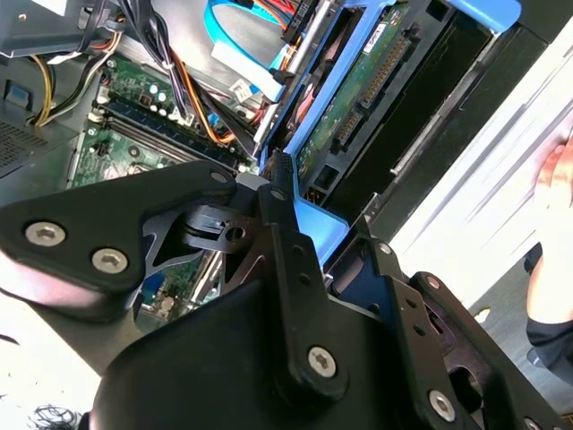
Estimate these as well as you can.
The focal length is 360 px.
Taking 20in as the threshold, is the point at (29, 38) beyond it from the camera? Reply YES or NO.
NO
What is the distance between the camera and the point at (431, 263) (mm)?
447mm
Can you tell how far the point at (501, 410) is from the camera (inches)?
3.2in
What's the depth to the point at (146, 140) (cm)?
34.6cm
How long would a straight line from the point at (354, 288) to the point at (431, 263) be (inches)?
14.6in
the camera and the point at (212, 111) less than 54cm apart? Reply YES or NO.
YES
